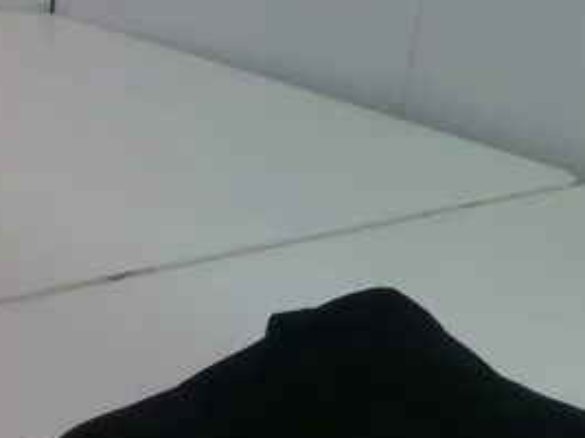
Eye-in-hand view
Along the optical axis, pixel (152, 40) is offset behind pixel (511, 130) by 177mm.
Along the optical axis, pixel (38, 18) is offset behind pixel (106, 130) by 340mm.
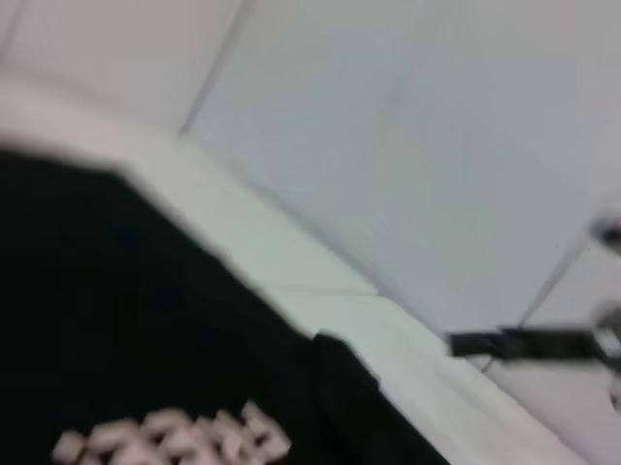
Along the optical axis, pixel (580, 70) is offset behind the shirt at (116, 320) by 415mm.
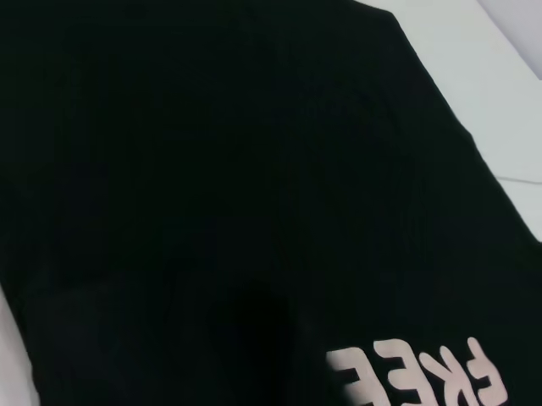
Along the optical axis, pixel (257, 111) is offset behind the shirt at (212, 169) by 66mm.
